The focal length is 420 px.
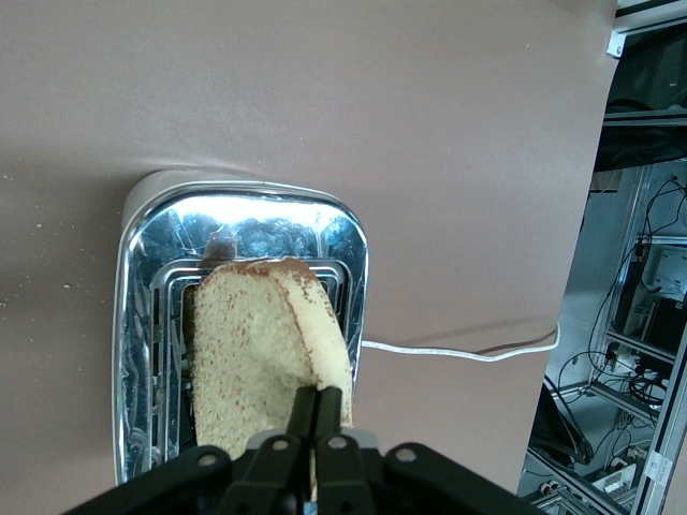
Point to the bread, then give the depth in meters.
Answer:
(252,354), 0.182 meters

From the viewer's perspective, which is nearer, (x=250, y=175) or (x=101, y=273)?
(x=101, y=273)

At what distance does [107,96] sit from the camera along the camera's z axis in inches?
13.27

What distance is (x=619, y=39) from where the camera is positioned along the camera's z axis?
601 mm

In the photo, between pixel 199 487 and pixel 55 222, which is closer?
pixel 199 487

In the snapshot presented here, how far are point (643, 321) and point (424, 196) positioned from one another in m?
2.146

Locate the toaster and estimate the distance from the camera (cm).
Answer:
[150, 322], 22.2 cm

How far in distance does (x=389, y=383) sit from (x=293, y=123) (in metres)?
0.349

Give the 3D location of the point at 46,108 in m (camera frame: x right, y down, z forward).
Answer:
(-0.233, -0.117, 0.321)

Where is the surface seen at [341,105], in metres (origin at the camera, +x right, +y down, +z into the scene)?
(-0.004, -0.160, 0.432)

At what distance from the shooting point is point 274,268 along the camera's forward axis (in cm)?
17.5

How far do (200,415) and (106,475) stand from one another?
28.2 cm

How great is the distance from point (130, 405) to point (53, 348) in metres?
0.188

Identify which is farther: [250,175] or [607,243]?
[607,243]

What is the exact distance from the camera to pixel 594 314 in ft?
6.370

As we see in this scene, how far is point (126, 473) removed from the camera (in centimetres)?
24.4

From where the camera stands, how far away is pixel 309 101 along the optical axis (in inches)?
16.34

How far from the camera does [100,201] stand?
35.2cm

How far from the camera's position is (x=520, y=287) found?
2.070ft
